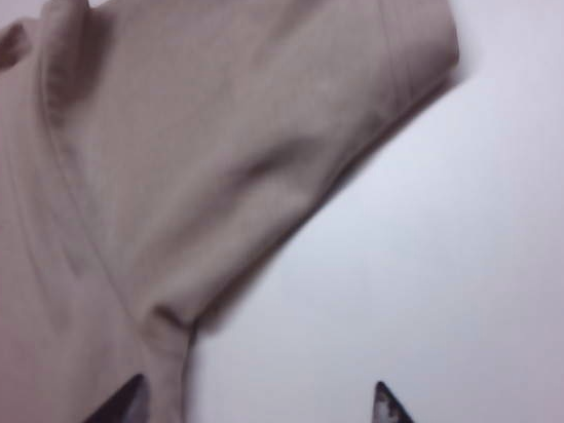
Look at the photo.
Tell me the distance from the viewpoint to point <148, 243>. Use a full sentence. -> Relative to the camera, point <148, 243> sits at a depth of 23 centimeters.
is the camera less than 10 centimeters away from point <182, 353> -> No.
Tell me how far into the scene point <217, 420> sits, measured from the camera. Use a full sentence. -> Along the camera's viewing axis, point <217, 420> is 19 centimeters out.
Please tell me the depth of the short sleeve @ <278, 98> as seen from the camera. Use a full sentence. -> In camera coordinates, the short sleeve @ <278, 98> has a depth of 21 centimeters.
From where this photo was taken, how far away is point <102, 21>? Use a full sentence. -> The camera's distance to point <102, 21> comes out to 27 centimeters.
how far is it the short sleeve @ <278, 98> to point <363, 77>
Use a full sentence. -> The distance of the short sleeve @ <278, 98> from point <363, 77> is about 4 centimeters.
